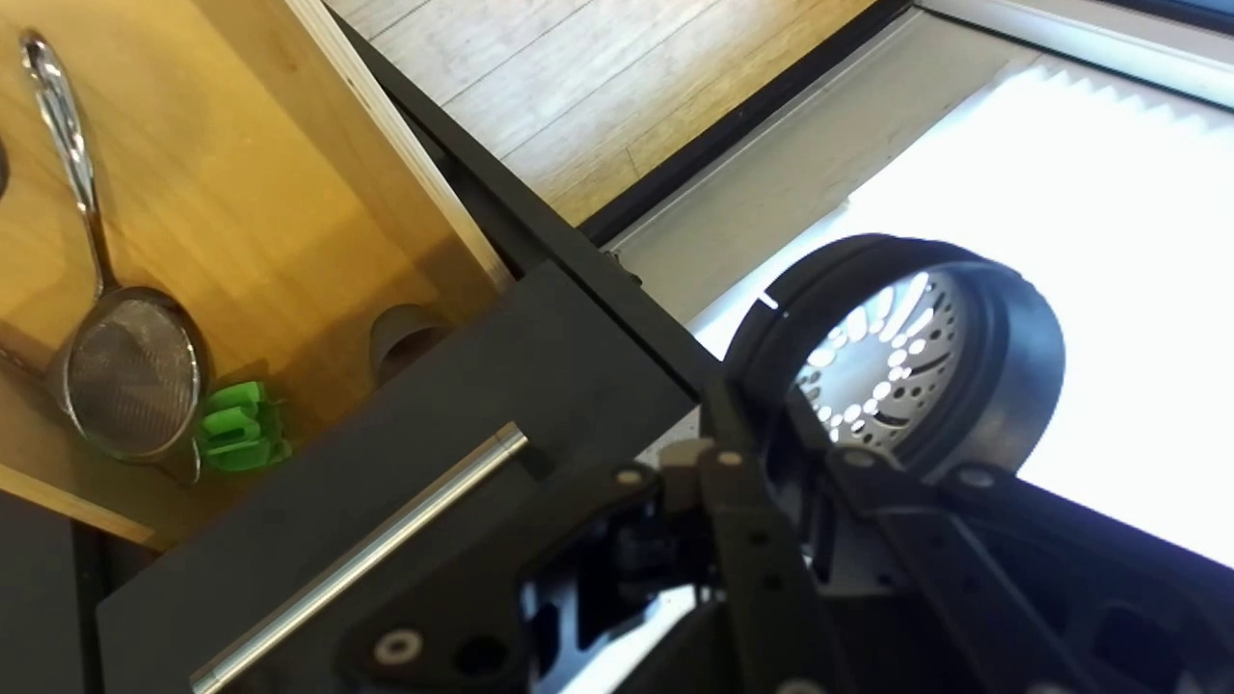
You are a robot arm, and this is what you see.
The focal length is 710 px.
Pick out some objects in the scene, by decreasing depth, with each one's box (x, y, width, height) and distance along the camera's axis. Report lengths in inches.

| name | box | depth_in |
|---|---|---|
| green plastic clip | [199, 381, 93, 90] | 18.3 |
| metal mesh strainer | [21, 31, 184, 452] | 16.7 |
| wooden drawer | [0, 0, 509, 549] | 16.3 |

